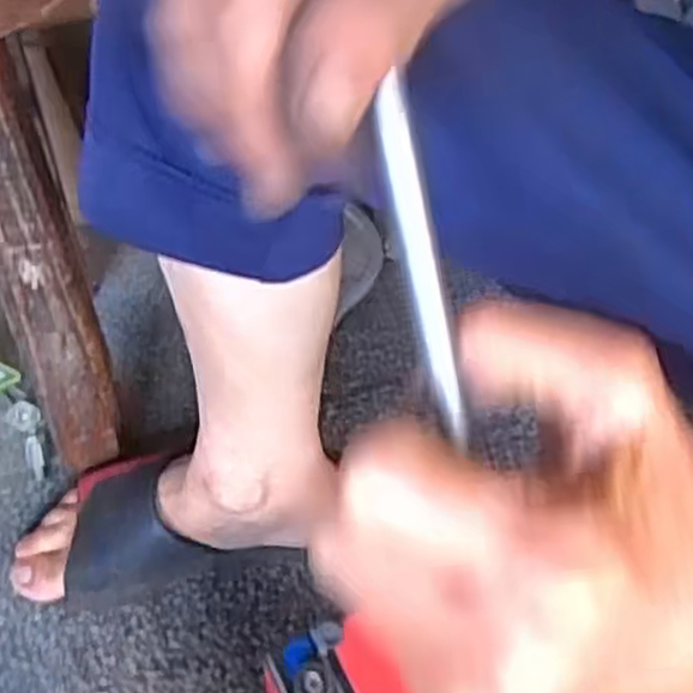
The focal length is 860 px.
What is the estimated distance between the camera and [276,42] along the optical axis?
151mm

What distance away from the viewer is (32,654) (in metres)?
0.58

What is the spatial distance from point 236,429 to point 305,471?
0.05 meters

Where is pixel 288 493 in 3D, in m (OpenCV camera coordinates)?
(-0.037, 0.082, 0.519)

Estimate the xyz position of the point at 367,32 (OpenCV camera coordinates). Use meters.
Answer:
(0.004, -0.060, 0.158)

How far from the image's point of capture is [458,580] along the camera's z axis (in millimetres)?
185

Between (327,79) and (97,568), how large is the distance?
473 mm

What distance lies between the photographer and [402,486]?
18.6 centimetres

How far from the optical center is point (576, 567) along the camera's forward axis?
7.13 inches

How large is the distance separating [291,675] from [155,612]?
0.21 metres

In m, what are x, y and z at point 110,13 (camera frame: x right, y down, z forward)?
(-0.088, -0.123, 0.296)

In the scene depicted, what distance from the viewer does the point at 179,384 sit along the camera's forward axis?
70.0 cm

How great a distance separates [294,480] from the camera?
512 mm

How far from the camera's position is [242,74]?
154 millimetres

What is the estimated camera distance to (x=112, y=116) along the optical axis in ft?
1.07
